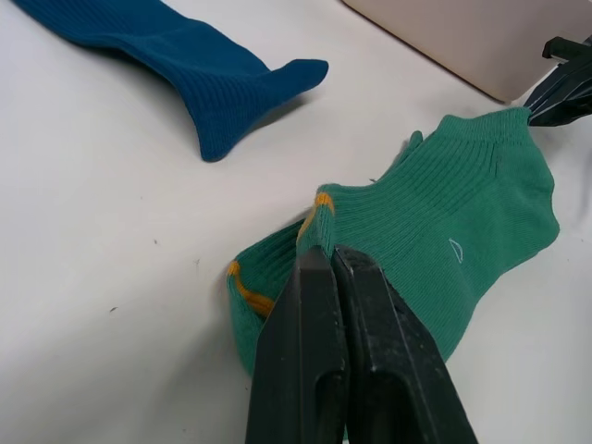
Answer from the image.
Input: Range to the surface at (515, 294)?
A. 188 millimetres
B. 123 millimetres
Output: A
Input: Is the surface at (195, 338) or the surface at (543, 347) the nearer one?
A. the surface at (195, 338)
B. the surface at (543, 347)
Output: A
Input: Can you see whether the surface at (134, 89) or the surface at (499, 129) is farther from the camera?
A. the surface at (499, 129)
B. the surface at (134, 89)
Output: A
Input: Report the point-to-point distance between the surface at (572, 426) and the surface at (419, 80).
A. 273 millimetres
B. 148 millimetres
C. 932 millimetres
D. 504 millimetres
Output: A
Input: I want to know how far the surface at (499, 129) is from the surface at (195, 338).
A. 426 millimetres
B. 203 millimetres
Output: B
Input: Identify whichever of the surface at (419, 80) and the surface at (572, 426) lies farther from the camera.
A. the surface at (419, 80)
B. the surface at (572, 426)
Output: A
Input: The surface at (134, 89) to the surface at (543, 347), how far?
A. 235 millimetres
B. 49 millimetres
C. 22 millimetres
D. 107 millimetres
Output: A
